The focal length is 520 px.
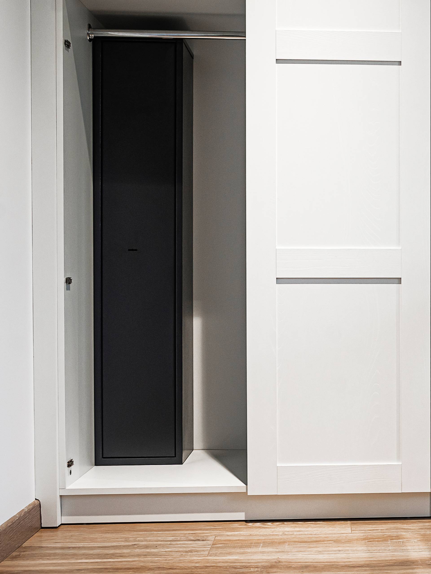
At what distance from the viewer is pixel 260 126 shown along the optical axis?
5.85ft

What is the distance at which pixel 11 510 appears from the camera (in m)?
1.63

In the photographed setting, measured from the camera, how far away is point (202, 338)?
93.1 inches

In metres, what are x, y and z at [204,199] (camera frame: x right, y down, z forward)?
(-0.05, -0.40, 2.35)

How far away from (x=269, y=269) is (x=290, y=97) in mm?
594

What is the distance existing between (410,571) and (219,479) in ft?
2.22

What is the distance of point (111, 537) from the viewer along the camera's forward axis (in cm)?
172

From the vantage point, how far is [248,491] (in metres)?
1.79

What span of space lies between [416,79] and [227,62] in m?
0.88

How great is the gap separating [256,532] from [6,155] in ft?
4.84

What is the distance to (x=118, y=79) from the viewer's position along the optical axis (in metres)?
2.06

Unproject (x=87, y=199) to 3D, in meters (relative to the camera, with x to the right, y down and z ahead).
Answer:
(-0.50, -0.34, 2.03)

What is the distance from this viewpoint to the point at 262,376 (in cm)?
179

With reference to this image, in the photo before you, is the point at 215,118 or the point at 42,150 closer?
the point at 42,150

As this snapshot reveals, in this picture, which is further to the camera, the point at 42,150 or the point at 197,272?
the point at 197,272

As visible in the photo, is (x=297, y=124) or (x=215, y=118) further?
(x=215, y=118)

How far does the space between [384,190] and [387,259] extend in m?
0.24

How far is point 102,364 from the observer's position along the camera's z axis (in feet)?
6.80

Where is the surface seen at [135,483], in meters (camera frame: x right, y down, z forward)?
(-0.28, 0.70, 1.84)

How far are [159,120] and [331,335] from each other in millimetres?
1075

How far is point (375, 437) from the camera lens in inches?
70.5
